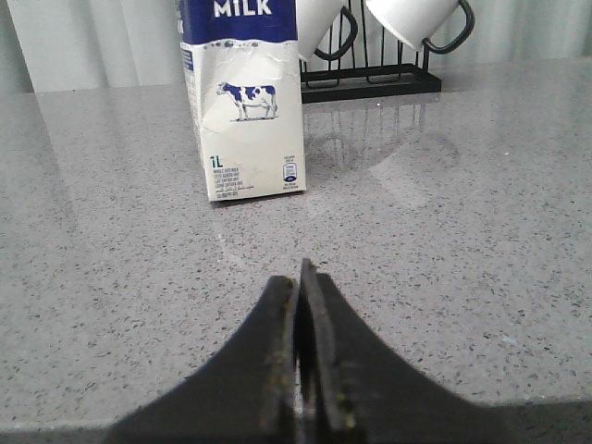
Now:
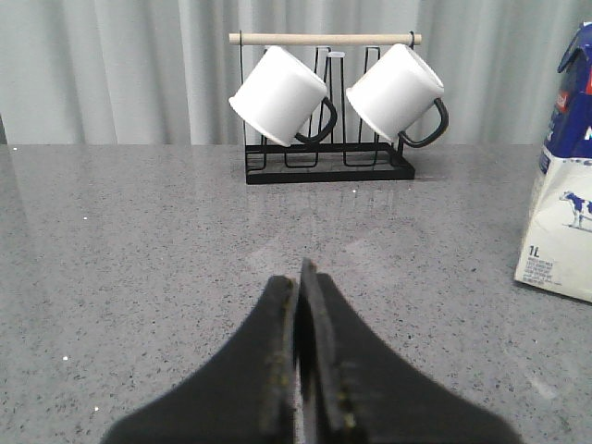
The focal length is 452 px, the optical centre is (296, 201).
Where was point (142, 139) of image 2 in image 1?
[164, 78]
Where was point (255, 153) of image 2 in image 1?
hidden
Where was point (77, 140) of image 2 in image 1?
[100, 84]
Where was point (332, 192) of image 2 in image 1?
[356, 108]
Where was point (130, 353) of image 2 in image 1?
[163, 236]
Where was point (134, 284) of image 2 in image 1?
[163, 187]
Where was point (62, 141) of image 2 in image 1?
[86, 85]
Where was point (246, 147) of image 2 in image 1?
hidden
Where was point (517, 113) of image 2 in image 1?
[549, 24]
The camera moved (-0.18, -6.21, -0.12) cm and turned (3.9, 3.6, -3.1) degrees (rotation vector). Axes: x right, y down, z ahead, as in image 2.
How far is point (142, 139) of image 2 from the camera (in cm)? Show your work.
Match in image 1: (164, 78)
Lens distortion: small
Corrected for the turn = (164, 78) rotated by (-3.9, -3.6, 3.1) degrees = (141, 101)
Disparity in y = 101 − 139 = -38 px
Pixels from centre = 101 − 201 = -100 px
Depth = (focal length × move down − pixels from centre × move ahead) ÷ disparity = (452 × (-6.21) − (-100) × (-0.12)) ÷ (-38) = (-2806.92 − 12) ÷ (-38) = -2818.92 ÷ (-38) = 74.2 cm
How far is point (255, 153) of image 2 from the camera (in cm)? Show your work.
Match in image 1: hidden, so can't triangulate
Estimated depth ≈ 69.9 cm
